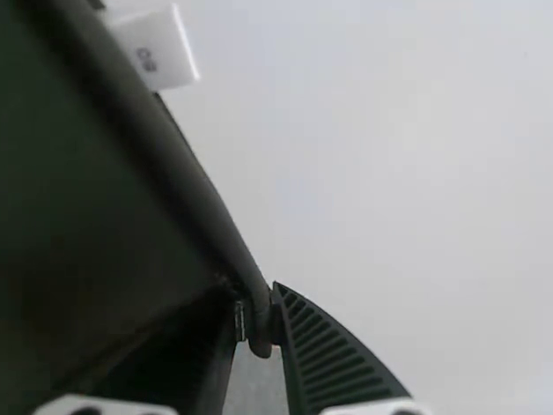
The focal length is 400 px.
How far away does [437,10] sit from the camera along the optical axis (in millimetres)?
247

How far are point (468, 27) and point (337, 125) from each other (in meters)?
0.102

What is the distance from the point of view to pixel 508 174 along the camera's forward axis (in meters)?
0.276

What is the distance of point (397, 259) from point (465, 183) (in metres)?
0.082

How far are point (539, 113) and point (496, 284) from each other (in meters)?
0.136

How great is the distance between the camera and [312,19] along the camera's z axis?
26.4 cm

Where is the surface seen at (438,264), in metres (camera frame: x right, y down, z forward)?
(0.130, 0.046, 0.319)

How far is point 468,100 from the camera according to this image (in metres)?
0.264

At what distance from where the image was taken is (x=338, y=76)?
27.7cm

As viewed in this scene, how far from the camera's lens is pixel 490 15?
0.241 meters

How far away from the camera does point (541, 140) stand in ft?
0.859

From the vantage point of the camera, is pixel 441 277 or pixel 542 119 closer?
pixel 542 119

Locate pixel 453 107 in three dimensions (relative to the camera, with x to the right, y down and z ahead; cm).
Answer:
(12.1, -6.8, 26.9)

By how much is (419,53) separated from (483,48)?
1.51 inches

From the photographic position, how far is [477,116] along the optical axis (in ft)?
0.875

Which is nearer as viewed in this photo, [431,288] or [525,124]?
[525,124]

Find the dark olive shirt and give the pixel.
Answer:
(99, 217)
